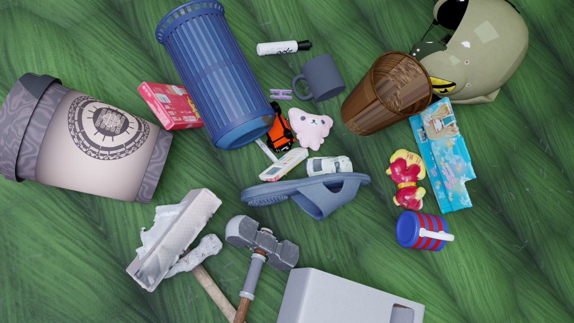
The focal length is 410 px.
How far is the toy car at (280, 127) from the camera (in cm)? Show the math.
Edge pixels: (270, 102), (289, 150)
True size ≈ 10.3 cm
Size in pixels = √((289 − 270)² + (150 − 102)²) = 52 px
Distance from the camera = focal length × true size ÷ size in pixels = 410 × 10.3 ÷ 52 = 81.2 cm
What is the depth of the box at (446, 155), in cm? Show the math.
Edge pixels: (429, 106), (464, 208)
True size ≈ 23.2 cm
Size in pixels = √((464 − 429)² + (208 − 106)²) = 108 px
Distance from the camera = focal length × true size ÷ size in pixels = 410 × 23.2 ÷ 108 = 88.1 cm
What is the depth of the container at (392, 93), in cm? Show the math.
Edge pixels: (340, 115), (429, 76)
True size ≈ 20.0 cm
Size in pixels = √((429 − 340)² + (115 − 76)²) = 97 px
Distance from the camera = focal length × true size ÷ size in pixels = 410 × 20.0 ÷ 97 = 84.5 cm
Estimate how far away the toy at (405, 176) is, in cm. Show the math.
Edge pixels: (405, 149), (405, 208)
True size ≈ 12.8 cm
Size in pixels = 208 − 149 = 59 px
Distance from the camera = focal length × true size ÷ size in pixels = 410 × 12.8 ÷ 59 = 88.9 cm
